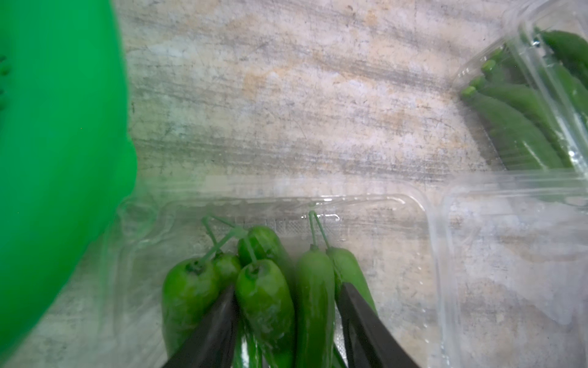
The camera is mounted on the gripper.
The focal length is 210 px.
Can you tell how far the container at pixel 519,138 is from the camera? 14.7 cm
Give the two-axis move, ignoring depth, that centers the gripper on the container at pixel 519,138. 16.3 cm to the right, then 4.6 cm up
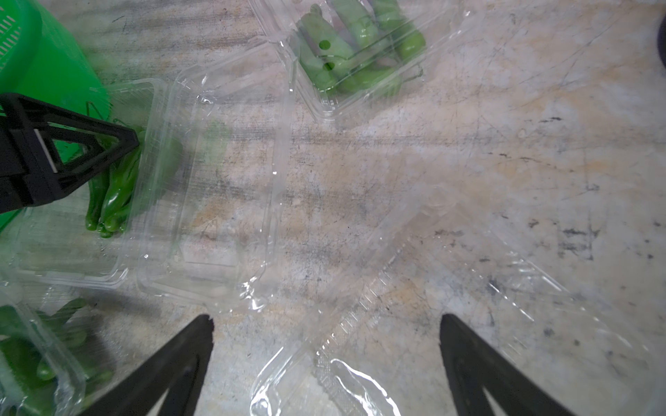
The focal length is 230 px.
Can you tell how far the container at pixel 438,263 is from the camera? 18.1 cm
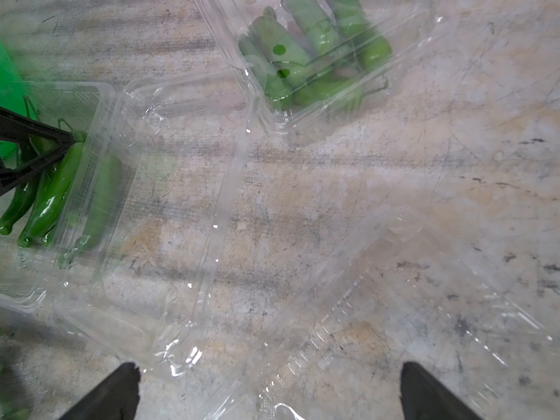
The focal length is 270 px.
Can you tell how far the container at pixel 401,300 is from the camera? 18.4 cm
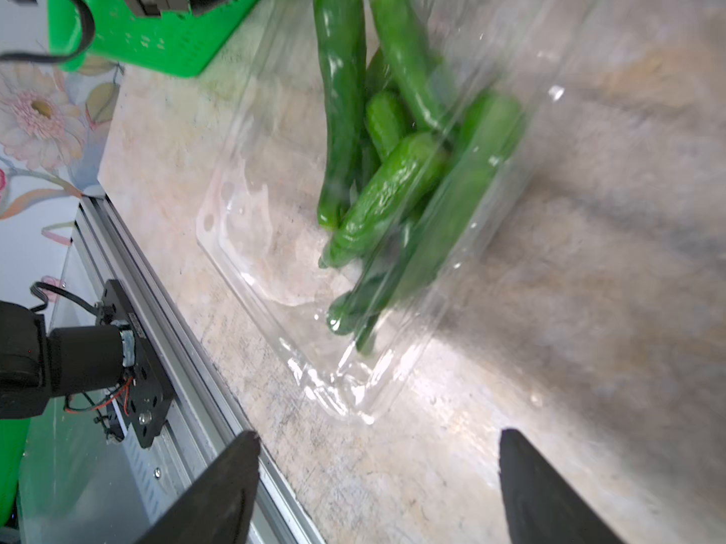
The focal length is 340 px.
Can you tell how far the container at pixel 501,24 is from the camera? 16.1 cm
